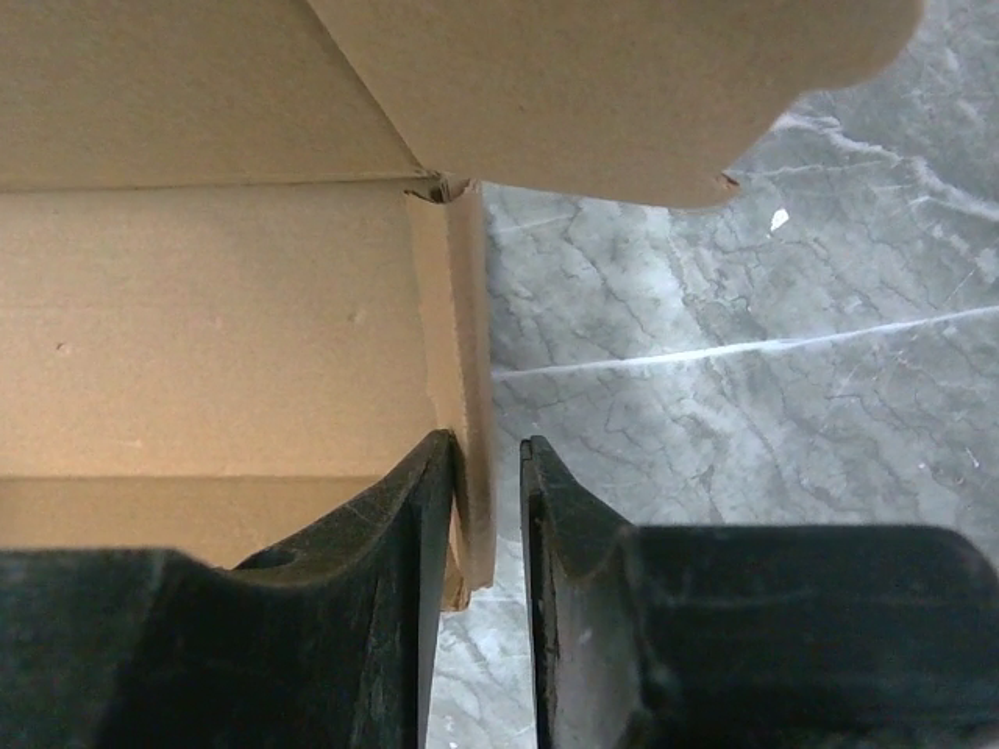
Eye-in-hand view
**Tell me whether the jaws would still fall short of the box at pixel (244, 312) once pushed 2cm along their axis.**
yes

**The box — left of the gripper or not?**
yes

